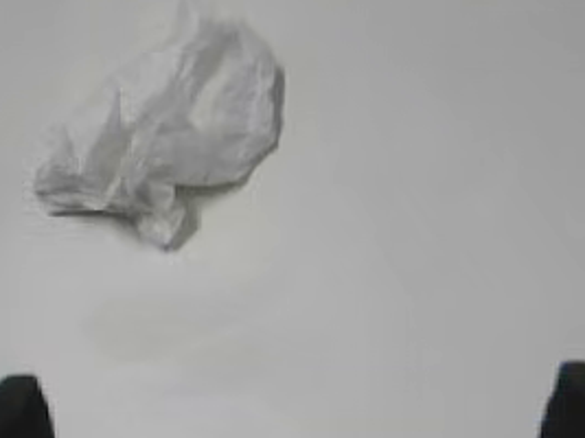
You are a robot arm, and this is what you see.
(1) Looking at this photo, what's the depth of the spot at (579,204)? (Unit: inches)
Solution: 11.4 in
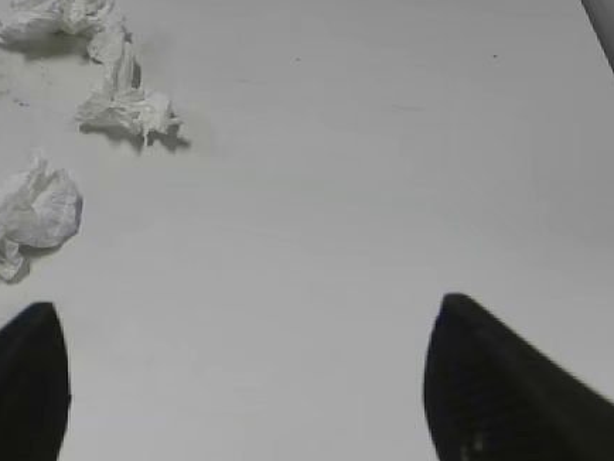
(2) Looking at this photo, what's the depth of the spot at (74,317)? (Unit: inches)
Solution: 13.3 in
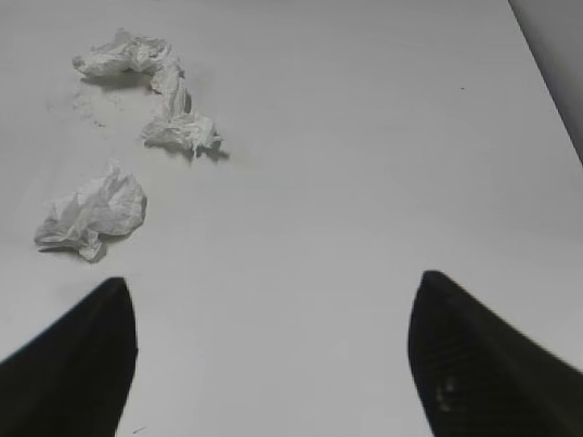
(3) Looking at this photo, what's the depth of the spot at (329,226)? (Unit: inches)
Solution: 15.2 in
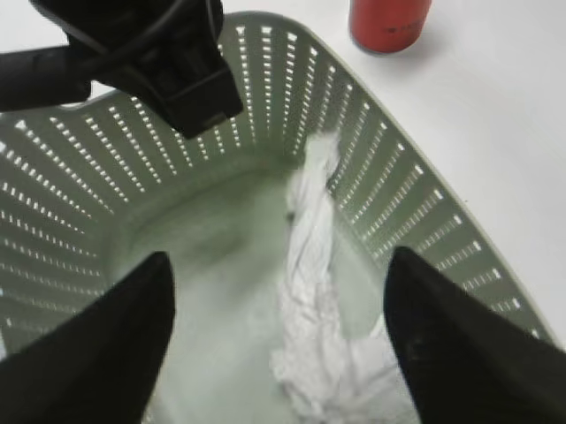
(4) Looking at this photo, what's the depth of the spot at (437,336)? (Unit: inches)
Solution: 3.2 in
